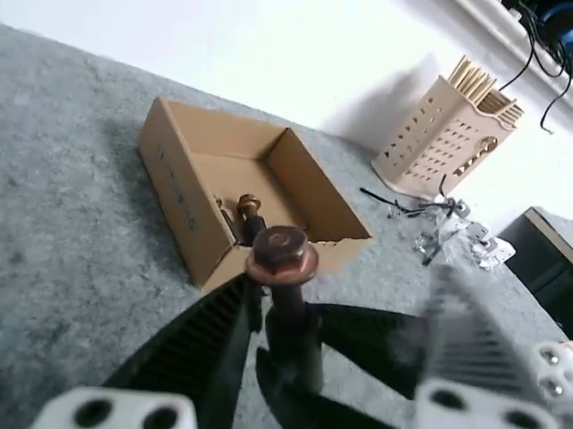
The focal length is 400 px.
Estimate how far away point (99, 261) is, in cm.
23.8
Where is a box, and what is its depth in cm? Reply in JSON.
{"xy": [201, 155], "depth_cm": 37.6}
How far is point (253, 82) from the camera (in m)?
0.504
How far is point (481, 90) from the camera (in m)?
0.565
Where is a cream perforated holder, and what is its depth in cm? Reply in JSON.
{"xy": [462, 120], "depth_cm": 53.1}
